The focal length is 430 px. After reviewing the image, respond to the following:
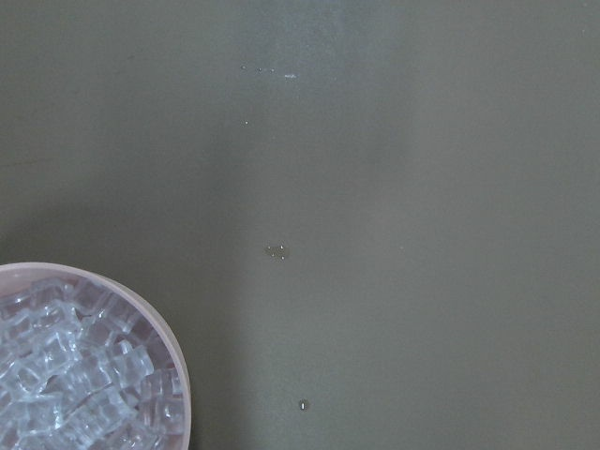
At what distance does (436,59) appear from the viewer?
1.269 feet

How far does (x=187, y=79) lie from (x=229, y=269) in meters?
0.170

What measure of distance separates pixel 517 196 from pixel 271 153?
22.2 cm

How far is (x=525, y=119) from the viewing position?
1.275ft

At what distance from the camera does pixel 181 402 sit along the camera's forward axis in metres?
0.314

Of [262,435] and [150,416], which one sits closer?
[150,416]

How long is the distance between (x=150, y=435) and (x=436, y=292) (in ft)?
0.839

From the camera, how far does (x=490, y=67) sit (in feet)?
1.275

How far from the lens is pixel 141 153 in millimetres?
374

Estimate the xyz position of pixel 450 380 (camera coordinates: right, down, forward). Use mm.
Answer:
(131, 138, 381)

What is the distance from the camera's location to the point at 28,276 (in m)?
0.301

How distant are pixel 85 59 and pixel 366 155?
0.257 m

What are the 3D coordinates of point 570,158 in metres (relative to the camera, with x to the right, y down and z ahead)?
(0.242, -0.058, 0.390)

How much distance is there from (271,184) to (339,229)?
7.2 cm

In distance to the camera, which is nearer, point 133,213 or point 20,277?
point 20,277

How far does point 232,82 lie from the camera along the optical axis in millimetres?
379

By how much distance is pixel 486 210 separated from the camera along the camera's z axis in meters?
0.385

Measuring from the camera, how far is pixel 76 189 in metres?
0.371

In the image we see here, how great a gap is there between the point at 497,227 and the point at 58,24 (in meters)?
0.423

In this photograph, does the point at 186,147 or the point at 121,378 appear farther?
the point at 186,147

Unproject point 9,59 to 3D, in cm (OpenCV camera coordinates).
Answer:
(-25.1, -14.2, 37.2)
